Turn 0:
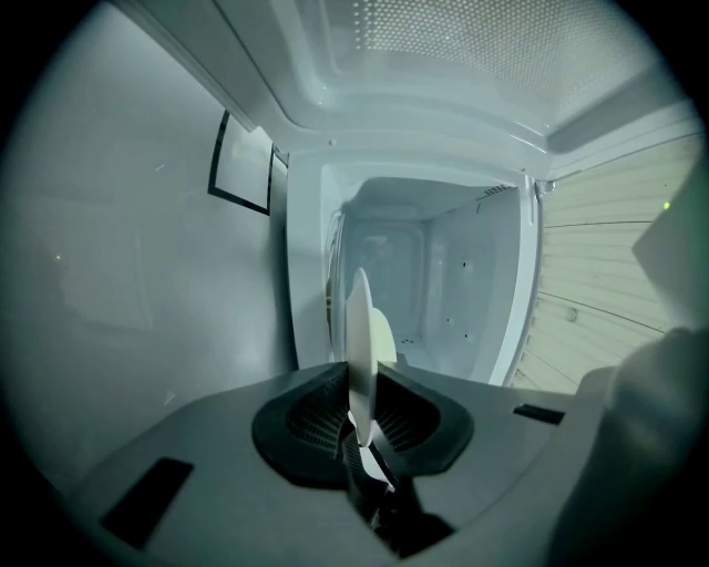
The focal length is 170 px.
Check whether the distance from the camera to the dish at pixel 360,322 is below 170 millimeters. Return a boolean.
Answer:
True
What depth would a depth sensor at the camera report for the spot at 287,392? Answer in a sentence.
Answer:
The camera is separated from the spot at 287,392 by 64 millimeters.
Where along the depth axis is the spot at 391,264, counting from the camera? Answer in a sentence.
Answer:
The spot at 391,264 has a depth from the camera of 379 millimeters.
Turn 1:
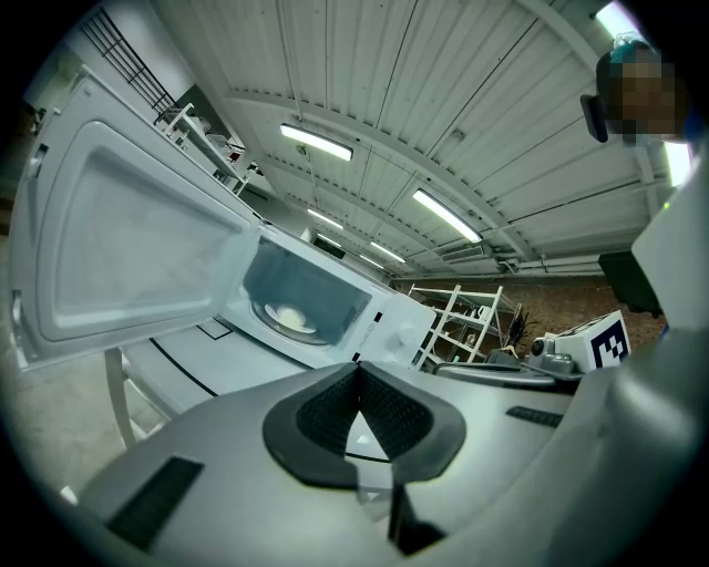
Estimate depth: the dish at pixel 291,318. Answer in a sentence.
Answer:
The range from the camera to the dish at pixel 291,318 is 416 millimeters.
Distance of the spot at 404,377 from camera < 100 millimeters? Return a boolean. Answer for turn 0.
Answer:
True
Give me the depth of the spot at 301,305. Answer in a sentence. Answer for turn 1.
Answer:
The camera sees the spot at 301,305 at a depth of 427 millimeters.
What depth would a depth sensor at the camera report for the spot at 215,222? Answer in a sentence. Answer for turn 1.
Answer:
The spot at 215,222 lies at roughly 205 millimeters from the camera.
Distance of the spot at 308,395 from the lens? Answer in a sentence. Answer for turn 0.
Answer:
Relative to the camera, the spot at 308,395 sits at a depth of 65 millimeters.
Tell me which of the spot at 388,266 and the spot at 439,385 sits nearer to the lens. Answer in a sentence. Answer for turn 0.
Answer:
Between the spot at 388,266 and the spot at 439,385, the one closer to the camera is the spot at 439,385.
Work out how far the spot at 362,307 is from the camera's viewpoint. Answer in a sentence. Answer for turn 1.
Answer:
The camera sees the spot at 362,307 at a depth of 383 millimeters.
